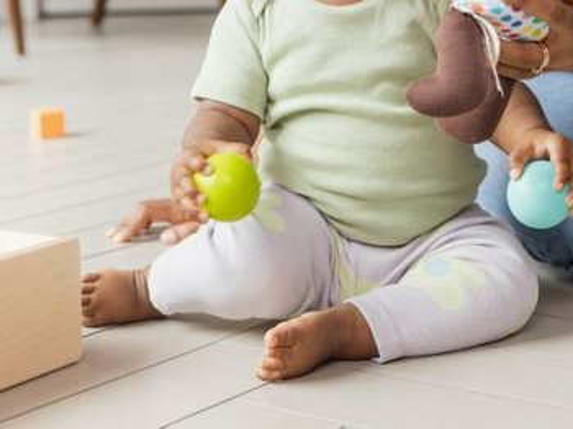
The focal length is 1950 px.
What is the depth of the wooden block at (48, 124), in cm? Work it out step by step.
Edge pixels: (31, 124), (66, 124)
Actual span ~ 4.2 cm
Span in the image = 66 - 31 = 35 px
Distance from the camera = focal length * actual span / span in the image = 1950 * 4.2 / 35 = 234.0 cm
